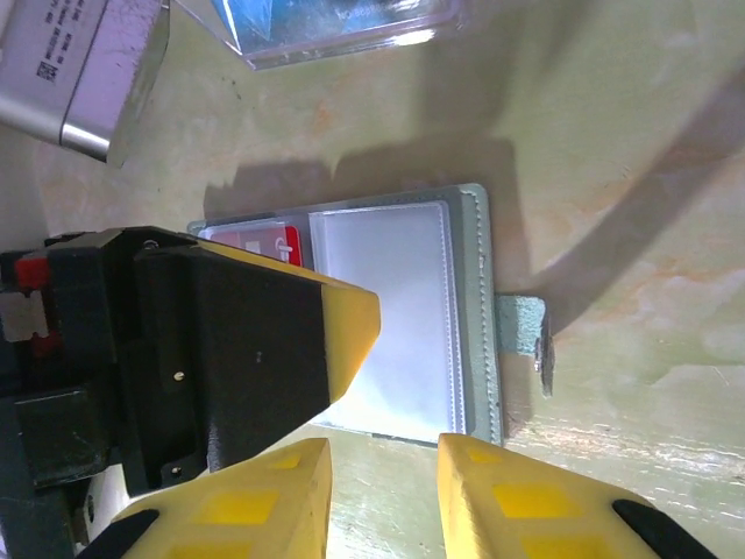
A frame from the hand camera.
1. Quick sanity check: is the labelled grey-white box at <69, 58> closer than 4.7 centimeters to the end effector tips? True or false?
false
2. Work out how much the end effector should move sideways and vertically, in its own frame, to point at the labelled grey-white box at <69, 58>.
left 7.0 centimeters; up 7.5 centimeters
